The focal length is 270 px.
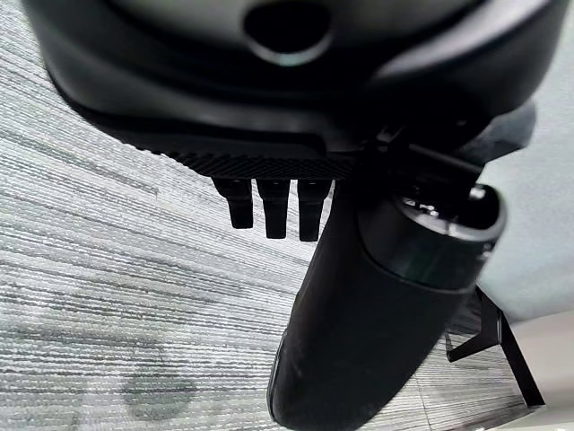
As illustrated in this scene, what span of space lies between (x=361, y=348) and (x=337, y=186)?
4.0 centimetres

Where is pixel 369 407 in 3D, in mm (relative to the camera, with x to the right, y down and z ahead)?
(20, 50, 76)

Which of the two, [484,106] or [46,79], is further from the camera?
[46,79]

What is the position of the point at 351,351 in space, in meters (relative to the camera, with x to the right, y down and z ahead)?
(0.013, 0.030, 0.066)

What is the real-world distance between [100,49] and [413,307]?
7.2cm

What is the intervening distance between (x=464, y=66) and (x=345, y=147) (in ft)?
0.077

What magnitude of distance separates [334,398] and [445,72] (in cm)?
7.9

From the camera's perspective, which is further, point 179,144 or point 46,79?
point 46,79

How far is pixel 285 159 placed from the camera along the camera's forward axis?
0.207 feet

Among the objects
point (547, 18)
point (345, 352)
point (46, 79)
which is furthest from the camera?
point (46, 79)

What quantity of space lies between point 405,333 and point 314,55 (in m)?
0.058

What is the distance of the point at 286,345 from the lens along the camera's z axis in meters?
0.079

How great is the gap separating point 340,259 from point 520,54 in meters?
0.047

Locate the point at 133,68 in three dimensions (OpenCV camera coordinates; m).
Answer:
(-0.027, -0.025, 0.045)

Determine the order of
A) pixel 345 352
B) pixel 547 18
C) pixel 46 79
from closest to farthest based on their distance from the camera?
1. pixel 547 18
2. pixel 345 352
3. pixel 46 79

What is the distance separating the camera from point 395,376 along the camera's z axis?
0.224 ft

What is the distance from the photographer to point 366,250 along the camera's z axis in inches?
2.19

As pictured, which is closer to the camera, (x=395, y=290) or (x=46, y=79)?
(x=395, y=290)

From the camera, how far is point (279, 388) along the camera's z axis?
0.084 metres

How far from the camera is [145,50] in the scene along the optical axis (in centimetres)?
4.3

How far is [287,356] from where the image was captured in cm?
7.8

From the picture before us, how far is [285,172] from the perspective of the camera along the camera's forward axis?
72mm

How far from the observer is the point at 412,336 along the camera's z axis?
0.061 meters
